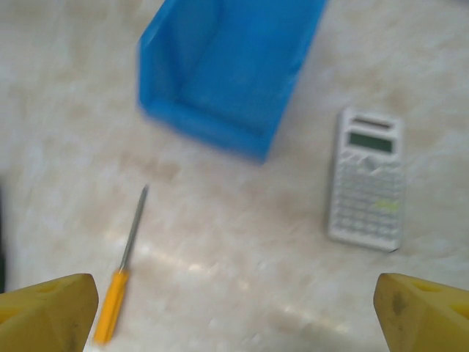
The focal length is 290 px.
Question: Which side of the grey pocket calculator at pixel [366, 180] do I nudge, right or left, so it ends up closer to the middle of the image?
Answer: Right

Question: If the grey pocket calculator at pixel [366, 180] were moved farther out on its current side of the gripper, which way would it go in the image, left or right?
Answer: Right

